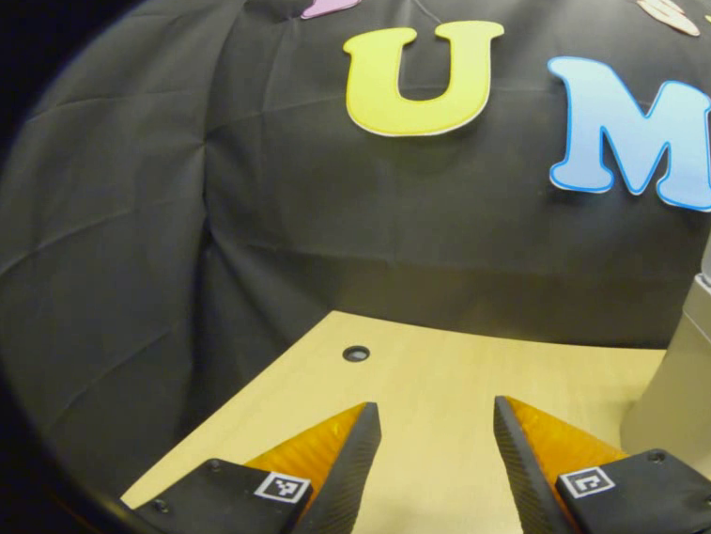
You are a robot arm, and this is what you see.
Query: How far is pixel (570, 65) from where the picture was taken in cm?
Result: about 32.0 cm
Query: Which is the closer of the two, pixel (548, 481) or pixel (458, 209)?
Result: pixel (548, 481)
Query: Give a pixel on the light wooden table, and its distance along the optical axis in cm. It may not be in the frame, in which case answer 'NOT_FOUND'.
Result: (432, 491), 28.7 cm
